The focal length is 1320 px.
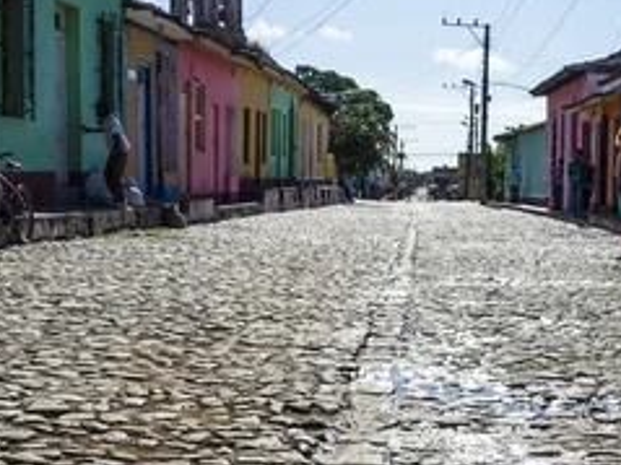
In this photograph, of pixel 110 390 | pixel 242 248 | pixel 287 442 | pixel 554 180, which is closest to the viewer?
pixel 287 442

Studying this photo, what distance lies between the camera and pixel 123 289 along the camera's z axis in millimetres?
9382

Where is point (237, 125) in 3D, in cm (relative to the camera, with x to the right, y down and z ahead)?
(-179, -262, 3321)

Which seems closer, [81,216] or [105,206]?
[81,216]

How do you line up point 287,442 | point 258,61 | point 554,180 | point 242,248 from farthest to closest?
point 554,180, point 258,61, point 242,248, point 287,442

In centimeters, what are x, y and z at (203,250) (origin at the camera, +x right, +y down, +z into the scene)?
(-113, 20, 1422)

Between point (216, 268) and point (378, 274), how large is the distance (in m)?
1.42

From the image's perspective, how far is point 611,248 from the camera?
16.9 m

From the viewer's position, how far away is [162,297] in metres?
8.95

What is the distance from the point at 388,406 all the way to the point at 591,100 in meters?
28.9

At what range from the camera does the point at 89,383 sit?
533cm

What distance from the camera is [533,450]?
4148mm

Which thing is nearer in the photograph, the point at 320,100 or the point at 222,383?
the point at 222,383

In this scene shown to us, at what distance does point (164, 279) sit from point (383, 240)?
8.05 m

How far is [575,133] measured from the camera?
125 ft

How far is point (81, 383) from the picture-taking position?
5.33 meters

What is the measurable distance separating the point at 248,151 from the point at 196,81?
296 inches

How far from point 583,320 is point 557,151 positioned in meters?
33.9

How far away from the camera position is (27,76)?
17.3 m

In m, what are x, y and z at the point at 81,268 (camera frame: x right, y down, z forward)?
(-1.88, 0.31, 11.05)

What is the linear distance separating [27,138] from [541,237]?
7587 mm

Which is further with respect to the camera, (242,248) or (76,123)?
(76,123)

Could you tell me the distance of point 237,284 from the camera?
10.2 meters
